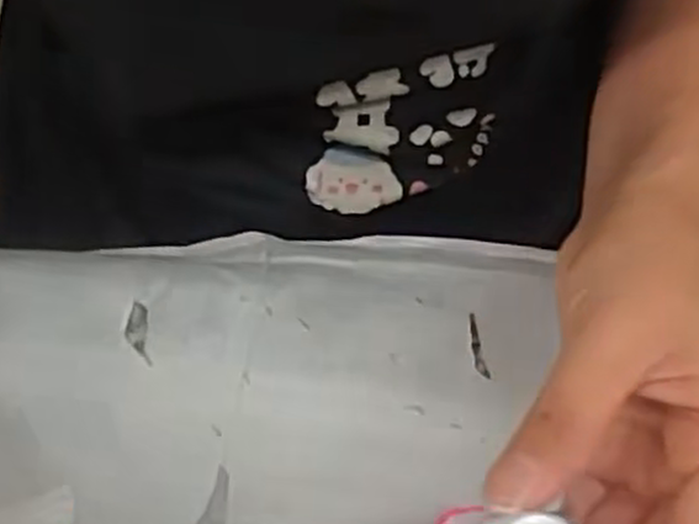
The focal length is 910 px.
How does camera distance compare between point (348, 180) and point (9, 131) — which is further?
point (9, 131)

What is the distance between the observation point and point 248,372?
0.309m

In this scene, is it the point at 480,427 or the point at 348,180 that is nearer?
the point at 480,427

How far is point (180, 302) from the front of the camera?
12.54 inches

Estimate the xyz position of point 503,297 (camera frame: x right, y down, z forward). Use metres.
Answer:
(0.053, 0.013, 0.316)

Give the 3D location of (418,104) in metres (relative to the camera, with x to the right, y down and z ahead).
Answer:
(0.027, -0.062, 0.360)

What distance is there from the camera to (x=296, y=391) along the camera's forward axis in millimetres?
308

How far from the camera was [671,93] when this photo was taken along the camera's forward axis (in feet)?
0.929

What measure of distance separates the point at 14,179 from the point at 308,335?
22.9 cm

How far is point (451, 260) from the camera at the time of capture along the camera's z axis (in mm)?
323

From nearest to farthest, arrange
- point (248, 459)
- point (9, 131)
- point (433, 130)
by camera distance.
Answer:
point (248, 459), point (433, 130), point (9, 131)

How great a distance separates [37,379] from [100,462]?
37mm

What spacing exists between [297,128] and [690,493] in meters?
0.214

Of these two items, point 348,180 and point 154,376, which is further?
point 348,180

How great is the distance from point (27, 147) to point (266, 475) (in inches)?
9.85

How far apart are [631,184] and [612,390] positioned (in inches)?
2.63

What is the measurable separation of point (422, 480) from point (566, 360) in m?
0.096

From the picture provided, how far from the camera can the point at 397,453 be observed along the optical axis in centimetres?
30.0

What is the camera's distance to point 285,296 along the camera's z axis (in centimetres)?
31.8

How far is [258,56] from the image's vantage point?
327 mm

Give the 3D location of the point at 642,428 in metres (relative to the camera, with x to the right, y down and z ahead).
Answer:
(0.077, 0.044, 0.238)

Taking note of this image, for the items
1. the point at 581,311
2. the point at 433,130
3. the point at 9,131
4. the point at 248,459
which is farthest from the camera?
the point at 9,131

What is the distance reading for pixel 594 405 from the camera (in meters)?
0.212
